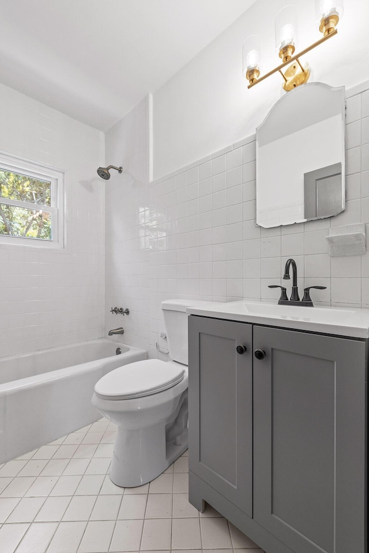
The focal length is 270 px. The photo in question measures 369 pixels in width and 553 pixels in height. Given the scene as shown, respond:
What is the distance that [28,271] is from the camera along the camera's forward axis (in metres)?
2.21

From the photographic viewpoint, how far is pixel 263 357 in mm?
872

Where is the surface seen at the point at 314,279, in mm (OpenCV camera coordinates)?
(603, 15, 1246)

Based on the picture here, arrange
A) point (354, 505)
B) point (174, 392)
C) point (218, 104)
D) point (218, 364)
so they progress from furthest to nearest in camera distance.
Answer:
point (218, 104) > point (174, 392) > point (218, 364) > point (354, 505)

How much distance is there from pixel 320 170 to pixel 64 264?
214 centimetres

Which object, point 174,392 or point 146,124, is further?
point 146,124

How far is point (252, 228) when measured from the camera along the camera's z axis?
1480 mm

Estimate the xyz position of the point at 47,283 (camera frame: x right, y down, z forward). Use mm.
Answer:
(-1187, 62, 2328)

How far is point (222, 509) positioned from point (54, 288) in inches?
79.7

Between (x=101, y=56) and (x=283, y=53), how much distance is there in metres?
1.27

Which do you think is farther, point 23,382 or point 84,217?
point 84,217

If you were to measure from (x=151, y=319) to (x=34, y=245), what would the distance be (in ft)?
3.93

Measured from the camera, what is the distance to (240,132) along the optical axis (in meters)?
1.55

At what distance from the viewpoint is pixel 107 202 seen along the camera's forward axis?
2717 mm

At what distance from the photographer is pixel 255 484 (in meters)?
0.90

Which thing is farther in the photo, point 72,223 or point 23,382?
point 72,223

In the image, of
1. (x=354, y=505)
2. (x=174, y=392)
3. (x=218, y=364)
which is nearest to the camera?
(x=354, y=505)

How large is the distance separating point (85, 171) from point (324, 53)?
6.94ft

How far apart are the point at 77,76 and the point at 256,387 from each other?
7.87 ft

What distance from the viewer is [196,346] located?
112 cm

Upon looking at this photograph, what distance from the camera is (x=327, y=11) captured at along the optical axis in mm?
1094

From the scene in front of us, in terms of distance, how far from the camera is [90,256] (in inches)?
104

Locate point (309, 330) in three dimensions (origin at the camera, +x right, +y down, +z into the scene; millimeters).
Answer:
(363, 158, 781)
